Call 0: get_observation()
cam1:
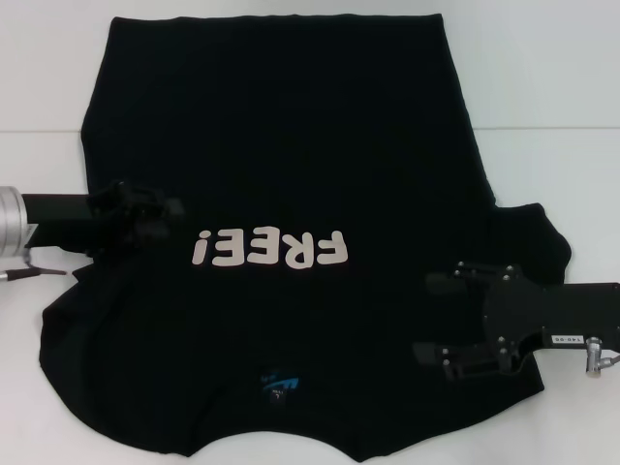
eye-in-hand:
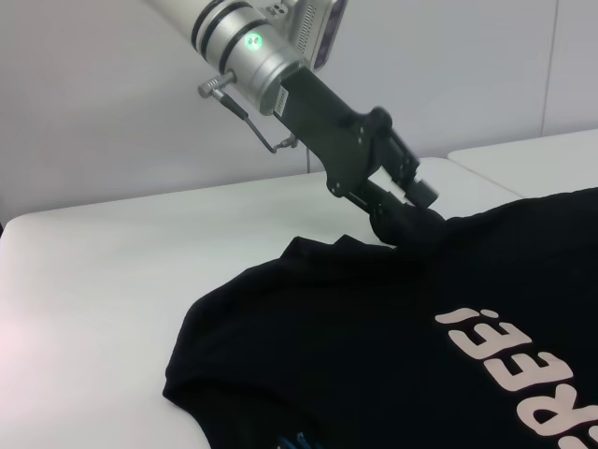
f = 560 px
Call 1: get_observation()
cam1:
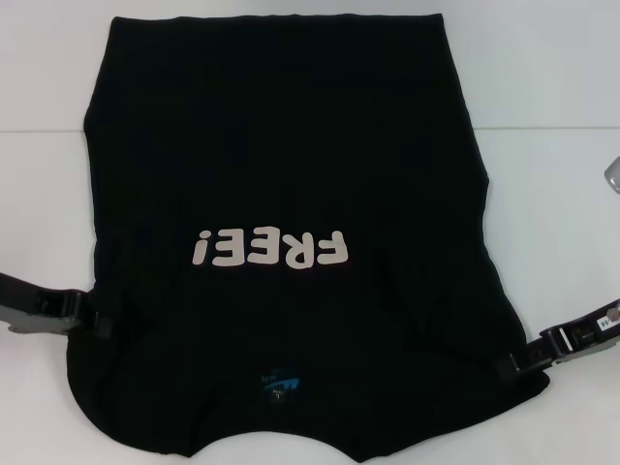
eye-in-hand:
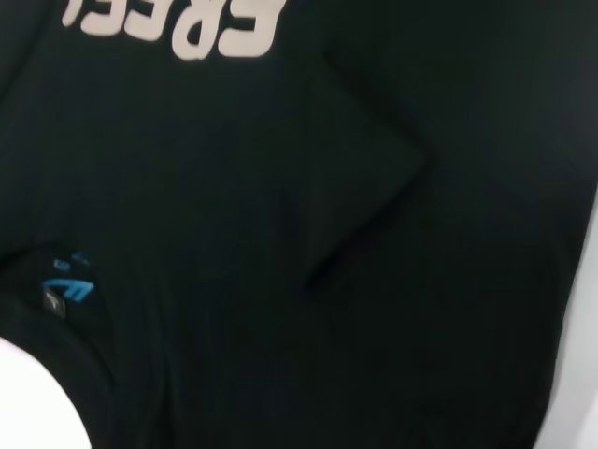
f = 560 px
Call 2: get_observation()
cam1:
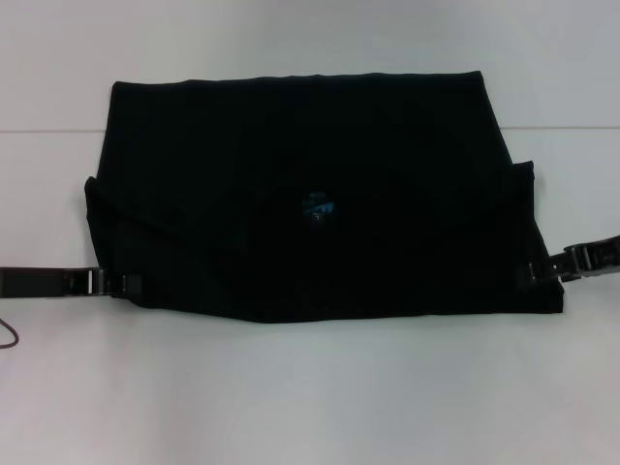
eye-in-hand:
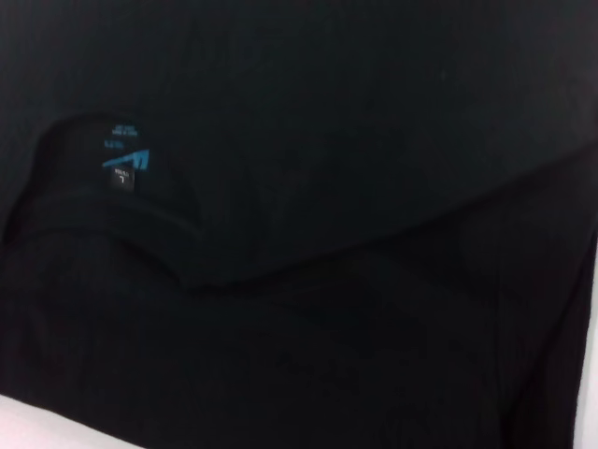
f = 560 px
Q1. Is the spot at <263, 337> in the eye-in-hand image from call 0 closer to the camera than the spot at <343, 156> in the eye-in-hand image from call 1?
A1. Nope.

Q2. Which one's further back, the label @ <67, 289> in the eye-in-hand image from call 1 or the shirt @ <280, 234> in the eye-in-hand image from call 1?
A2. The label.

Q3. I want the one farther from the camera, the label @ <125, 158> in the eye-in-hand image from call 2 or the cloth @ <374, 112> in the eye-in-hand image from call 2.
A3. The label.

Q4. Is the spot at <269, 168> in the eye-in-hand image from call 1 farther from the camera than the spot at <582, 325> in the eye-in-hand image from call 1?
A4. Yep.

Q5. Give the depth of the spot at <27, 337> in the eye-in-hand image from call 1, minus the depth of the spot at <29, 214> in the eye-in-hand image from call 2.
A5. -6 cm.

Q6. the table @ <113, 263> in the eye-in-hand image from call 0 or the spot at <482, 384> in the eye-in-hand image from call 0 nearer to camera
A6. The spot at <482, 384> in the eye-in-hand image from call 0.

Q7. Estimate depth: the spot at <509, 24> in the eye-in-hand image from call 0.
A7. 81 cm.

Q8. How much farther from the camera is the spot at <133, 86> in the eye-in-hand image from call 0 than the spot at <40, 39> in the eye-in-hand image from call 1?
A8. 32 cm.

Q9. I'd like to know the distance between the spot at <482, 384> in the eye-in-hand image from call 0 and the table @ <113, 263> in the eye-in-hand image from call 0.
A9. 37 cm.

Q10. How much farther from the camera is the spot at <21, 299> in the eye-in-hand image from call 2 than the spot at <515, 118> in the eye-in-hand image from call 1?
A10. 13 cm.

